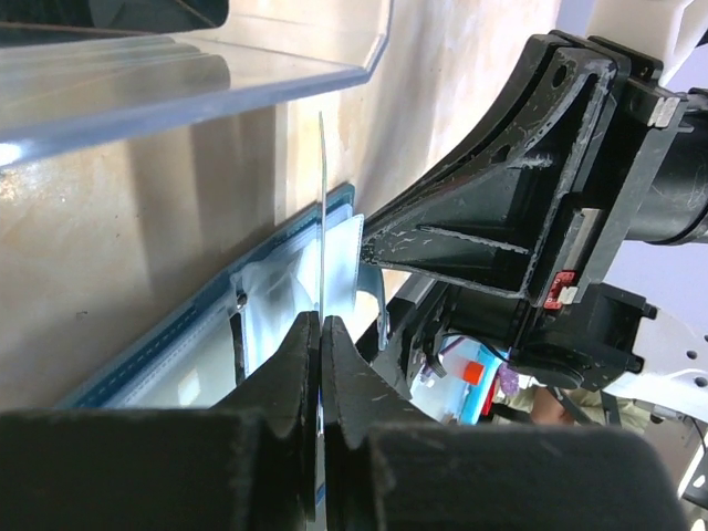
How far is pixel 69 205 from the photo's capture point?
0.10 m

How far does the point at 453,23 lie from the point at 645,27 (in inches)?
4.35

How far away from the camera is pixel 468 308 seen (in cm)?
42.9

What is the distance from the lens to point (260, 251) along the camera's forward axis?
0.16m

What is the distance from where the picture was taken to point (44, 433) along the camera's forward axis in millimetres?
31

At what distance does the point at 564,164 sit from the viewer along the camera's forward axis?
0.607 ft

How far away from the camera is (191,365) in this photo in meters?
0.15

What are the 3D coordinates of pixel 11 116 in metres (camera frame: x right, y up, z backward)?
(-0.056, 0.024, -0.074)

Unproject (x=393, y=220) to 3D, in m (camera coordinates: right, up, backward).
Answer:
(0.017, 0.020, -0.213)

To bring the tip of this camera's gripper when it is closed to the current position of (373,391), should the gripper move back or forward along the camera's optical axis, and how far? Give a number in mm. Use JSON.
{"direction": "back", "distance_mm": 62}

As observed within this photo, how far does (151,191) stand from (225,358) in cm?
7.0

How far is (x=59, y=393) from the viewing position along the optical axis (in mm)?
110

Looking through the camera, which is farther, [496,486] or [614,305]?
[614,305]

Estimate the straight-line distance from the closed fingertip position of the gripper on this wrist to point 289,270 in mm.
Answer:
37

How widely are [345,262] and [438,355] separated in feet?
1.05

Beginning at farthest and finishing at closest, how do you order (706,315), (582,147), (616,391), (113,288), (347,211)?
(706,315) → (616,391) → (347,211) → (582,147) → (113,288)

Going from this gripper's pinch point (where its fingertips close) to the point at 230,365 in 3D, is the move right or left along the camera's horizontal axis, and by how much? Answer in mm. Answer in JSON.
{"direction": "left", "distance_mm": 33}

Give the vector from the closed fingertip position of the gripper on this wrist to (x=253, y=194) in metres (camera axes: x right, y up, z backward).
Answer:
(-0.022, 0.043, -0.006)

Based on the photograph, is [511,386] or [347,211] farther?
[511,386]

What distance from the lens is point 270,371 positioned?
0.309 feet

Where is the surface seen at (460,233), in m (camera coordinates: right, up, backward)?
(0.046, 0.014, -0.211)

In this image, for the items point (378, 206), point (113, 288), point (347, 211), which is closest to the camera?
point (113, 288)

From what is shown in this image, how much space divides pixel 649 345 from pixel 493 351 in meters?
0.12

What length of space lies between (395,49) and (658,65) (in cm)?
9.8

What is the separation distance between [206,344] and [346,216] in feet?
0.28

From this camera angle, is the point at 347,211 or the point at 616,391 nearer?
the point at 347,211

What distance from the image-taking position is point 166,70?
9.9cm
